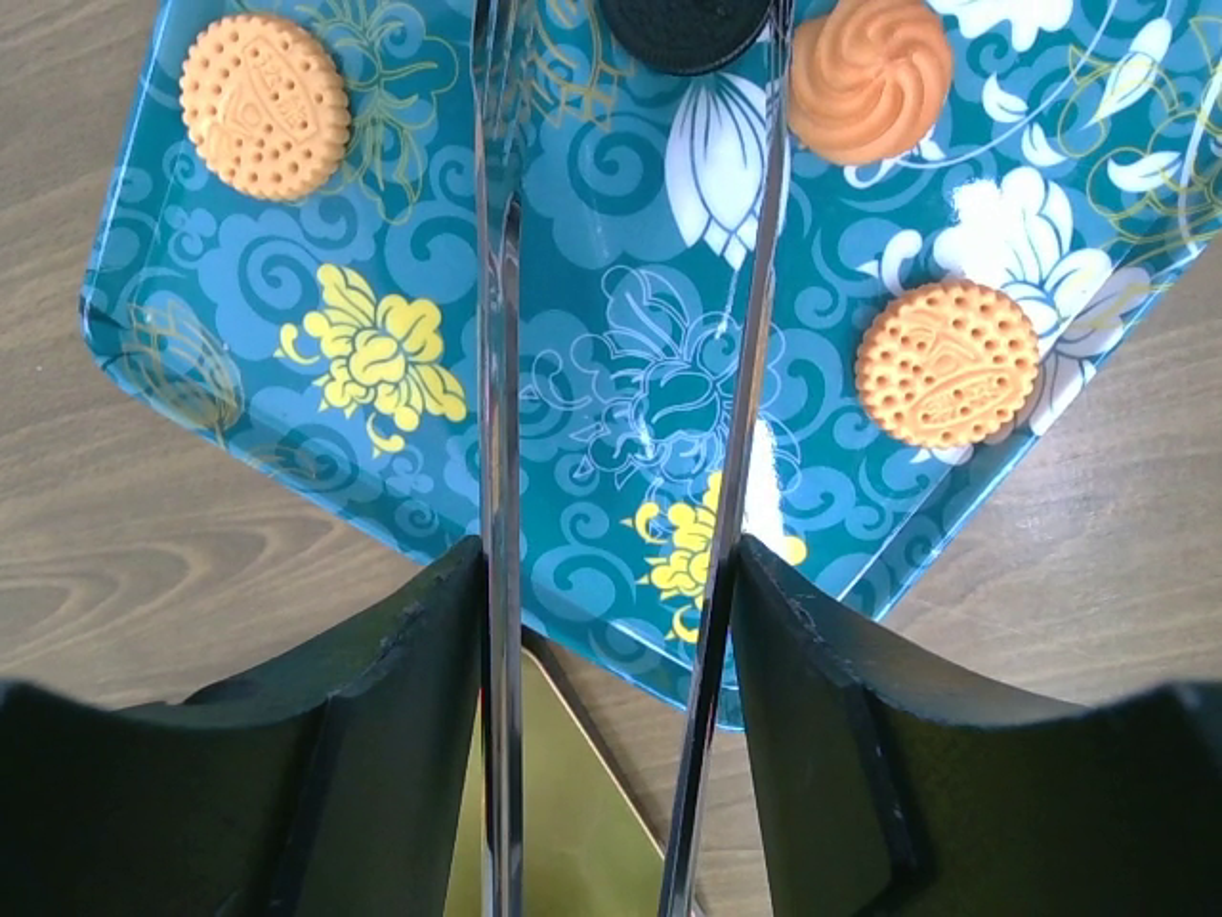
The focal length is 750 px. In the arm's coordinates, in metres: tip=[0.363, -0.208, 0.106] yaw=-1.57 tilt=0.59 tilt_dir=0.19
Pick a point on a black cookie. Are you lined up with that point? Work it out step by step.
Black cookie: at (676, 37)
Where the gripper would land: (645, 437)
Error right in the image ≈ 0.009 m
Error up in the image ≈ 0.107 m
Image right, in the arm's axes = (cos(yaw), sin(yaw)) = (cos(-1.57), sin(-1.57)) = (0.001, -1.000)
Image up, in the arm's axes = (-sin(yaw), cos(yaw)) = (1.000, 0.001)
Move = error right × image right + error up × image up = 0.009 × (0.001, -1.000) + 0.107 × (1.000, 0.001) = (0.107, -0.009) m
Target = tip + move = (0.363, -0.208) + (0.107, -0.009) = (0.470, -0.217) m
Length of the move = √(0.107² + (-0.009)²) = 0.107 m
Lined up (within 0.02 m)? 0.107 ≥ 0.02, so no
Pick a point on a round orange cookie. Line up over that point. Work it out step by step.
Round orange cookie: at (948, 362)
Where the gripper would land: (645, 437)
Error right in the image ≈ 0.083 m
Error up in the image ≈ 0.027 m
Image right, in the arm's axes = (cos(yaw), sin(yaw)) = (cos(-1.57), sin(-1.57)) = (0.001, -1.000)
Image up, in the arm's axes = (-sin(yaw), cos(yaw)) = (1.000, 0.001)
Move = error right × image right + error up × image up = 0.083 × (0.001, -1.000) + 0.027 × (1.000, 0.001) = (0.027, -0.083) m
Target = tip + move = (0.363, -0.208) + (0.027, -0.083) = (0.390, -0.291) m
Length of the move = √(0.027² + (-0.083)²) = 0.087 m
Lined up already (within 0.02 m)? 0.087 ≥ 0.02, so no
